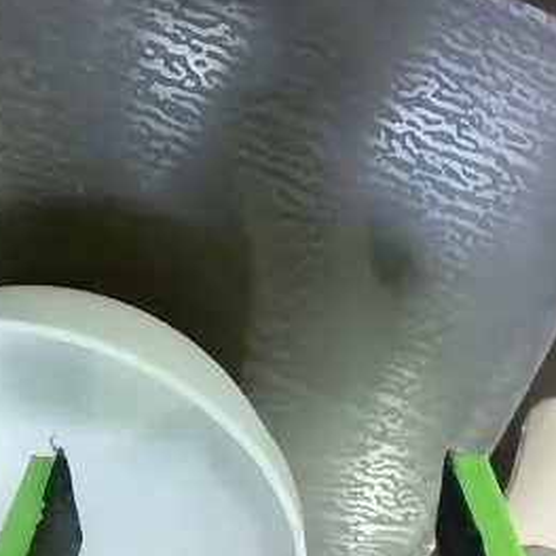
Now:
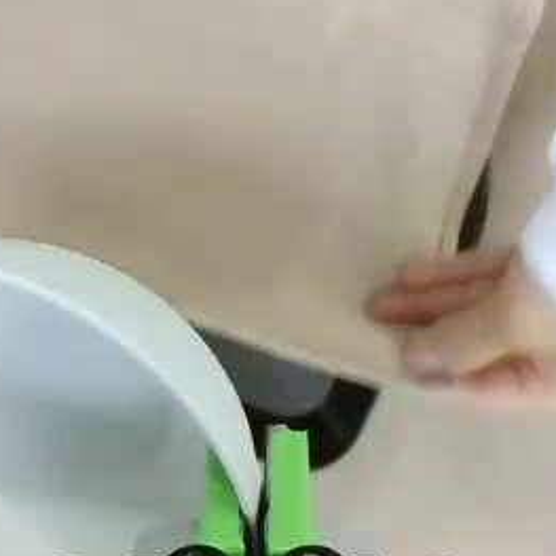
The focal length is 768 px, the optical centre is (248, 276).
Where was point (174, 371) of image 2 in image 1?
moved
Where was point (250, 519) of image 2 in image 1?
on the gripper
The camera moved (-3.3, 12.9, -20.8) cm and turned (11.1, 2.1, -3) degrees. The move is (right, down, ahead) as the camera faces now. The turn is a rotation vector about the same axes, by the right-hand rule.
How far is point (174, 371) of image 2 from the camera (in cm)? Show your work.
Match in image 1: it moved, so can't triangulate
Depth by eye ≈ 12.6 cm
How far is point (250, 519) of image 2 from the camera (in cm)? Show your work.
Match in image 1: it moves with the camera, so can't triangulate
Depth by eye ≈ 12.3 cm
